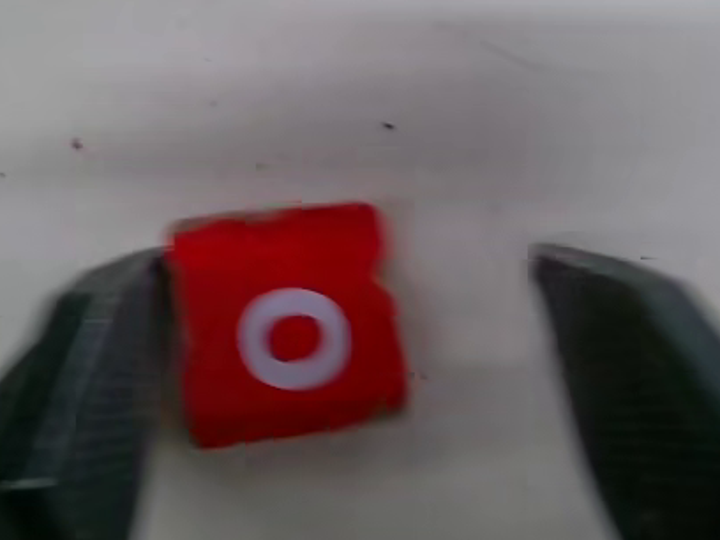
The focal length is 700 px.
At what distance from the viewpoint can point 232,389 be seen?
92 mm

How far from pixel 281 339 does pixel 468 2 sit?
2.60 inches

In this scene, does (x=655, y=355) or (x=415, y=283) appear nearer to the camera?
(x=655, y=355)

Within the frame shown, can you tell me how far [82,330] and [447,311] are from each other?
2.04 inches

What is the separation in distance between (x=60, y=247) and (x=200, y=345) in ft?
0.079

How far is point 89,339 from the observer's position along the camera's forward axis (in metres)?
0.072

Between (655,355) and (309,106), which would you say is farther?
(309,106)

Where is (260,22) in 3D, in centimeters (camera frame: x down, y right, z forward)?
(-4.0, -1.6, 10.8)

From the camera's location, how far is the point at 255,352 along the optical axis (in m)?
0.094

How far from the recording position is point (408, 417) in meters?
0.098

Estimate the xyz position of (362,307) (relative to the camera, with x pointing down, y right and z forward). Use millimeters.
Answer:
(5, 0, 98)

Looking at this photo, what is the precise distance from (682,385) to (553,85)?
63mm

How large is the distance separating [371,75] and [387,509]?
0.065 m

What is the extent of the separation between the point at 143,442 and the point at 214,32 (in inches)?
2.46

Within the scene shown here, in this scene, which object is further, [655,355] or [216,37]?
[216,37]

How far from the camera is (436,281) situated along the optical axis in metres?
0.104

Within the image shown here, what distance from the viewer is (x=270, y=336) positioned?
9.5 cm

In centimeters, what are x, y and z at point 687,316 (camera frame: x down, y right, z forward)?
(0.5, 3.5, 7.8)

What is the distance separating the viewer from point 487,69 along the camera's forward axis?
116mm

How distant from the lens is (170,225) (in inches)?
3.85

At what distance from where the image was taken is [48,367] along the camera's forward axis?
0.221 feet
